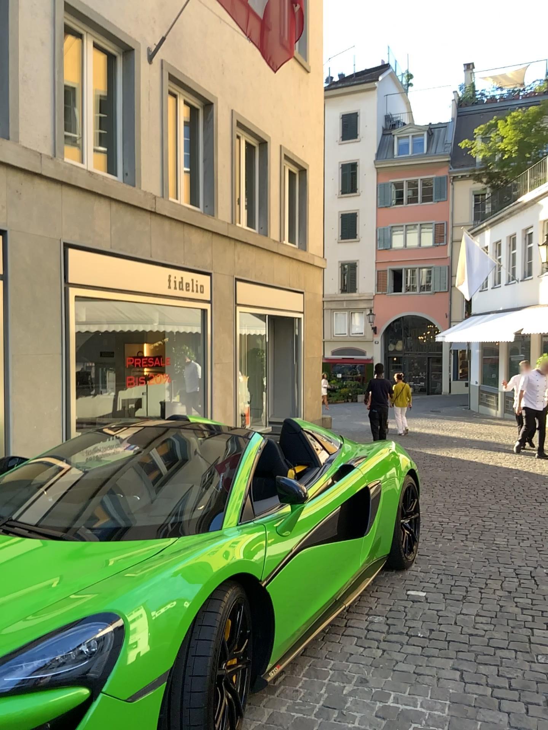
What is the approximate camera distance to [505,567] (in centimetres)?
444

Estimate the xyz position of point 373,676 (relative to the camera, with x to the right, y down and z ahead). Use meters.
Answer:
(0.47, 1.47, 2.81)

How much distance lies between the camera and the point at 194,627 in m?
2.05

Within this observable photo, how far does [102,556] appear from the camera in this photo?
7.13 feet

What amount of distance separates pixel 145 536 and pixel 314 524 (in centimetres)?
98

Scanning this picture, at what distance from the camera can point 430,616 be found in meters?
3.52

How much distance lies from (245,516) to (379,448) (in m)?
1.83

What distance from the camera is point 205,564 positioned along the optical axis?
214cm

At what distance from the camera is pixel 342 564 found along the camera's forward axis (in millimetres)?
3287

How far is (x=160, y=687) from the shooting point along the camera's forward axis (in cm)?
187

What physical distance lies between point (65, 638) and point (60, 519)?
759 millimetres

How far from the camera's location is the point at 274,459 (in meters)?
2.90

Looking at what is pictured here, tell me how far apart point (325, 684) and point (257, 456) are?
106 centimetres

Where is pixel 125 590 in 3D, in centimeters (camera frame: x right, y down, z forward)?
(-47, 75, 196)

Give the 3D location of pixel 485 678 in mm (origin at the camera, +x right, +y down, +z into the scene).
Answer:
(969, 1468, 2775)

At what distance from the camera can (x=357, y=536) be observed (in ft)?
11.7
